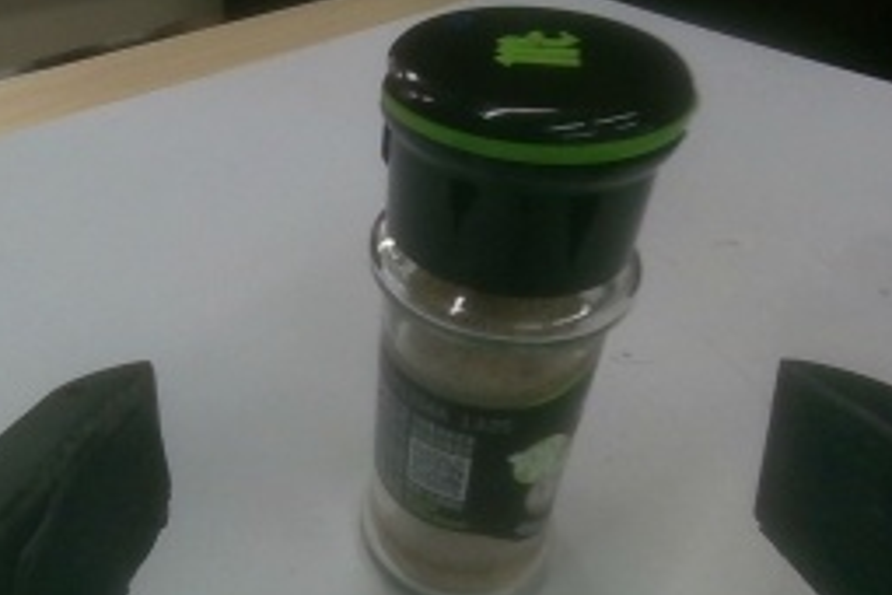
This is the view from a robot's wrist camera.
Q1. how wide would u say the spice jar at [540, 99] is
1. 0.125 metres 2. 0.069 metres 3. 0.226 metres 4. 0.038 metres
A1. 4. 0.038 metres

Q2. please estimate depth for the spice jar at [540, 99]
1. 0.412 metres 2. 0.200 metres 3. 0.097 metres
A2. 3. 0.097 metres

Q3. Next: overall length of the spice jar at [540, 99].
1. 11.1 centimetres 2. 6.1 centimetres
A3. 1. 11.1 centimetres

